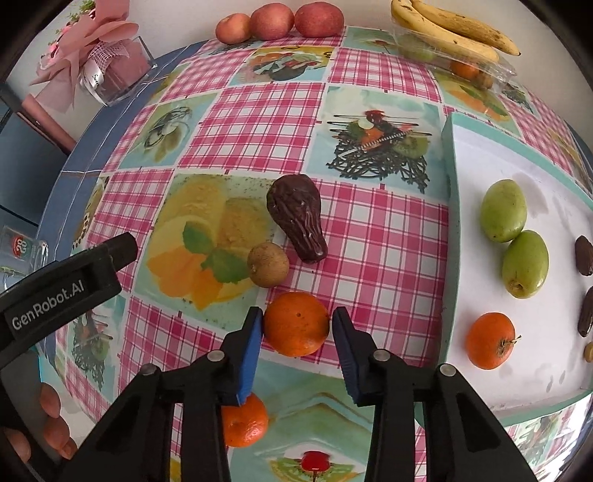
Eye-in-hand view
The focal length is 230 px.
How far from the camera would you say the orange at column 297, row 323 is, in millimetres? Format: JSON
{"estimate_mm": 106}

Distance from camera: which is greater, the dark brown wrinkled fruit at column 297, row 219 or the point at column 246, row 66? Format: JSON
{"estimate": "point at column 246, row 66"}

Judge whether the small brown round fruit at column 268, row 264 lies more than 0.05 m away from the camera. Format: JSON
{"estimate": true}

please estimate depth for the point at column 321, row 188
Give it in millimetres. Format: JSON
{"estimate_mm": 154}

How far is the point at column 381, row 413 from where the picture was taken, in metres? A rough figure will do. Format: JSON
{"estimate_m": 0.05}

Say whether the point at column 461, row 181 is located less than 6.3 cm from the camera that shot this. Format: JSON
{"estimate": false}

